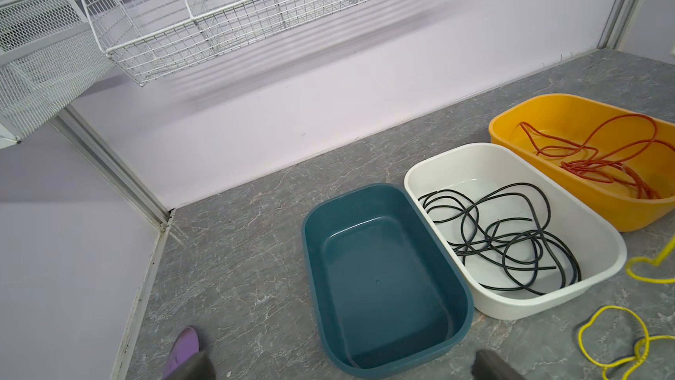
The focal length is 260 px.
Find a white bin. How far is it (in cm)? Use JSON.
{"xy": [473, 169], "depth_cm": 44.1}
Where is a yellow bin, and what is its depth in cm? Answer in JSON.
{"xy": [567, 116], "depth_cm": 45.4}
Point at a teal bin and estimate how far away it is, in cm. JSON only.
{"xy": [390, 293], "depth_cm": 36.0}
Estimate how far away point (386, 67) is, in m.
0.589
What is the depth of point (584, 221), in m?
0.304
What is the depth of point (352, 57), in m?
0.562
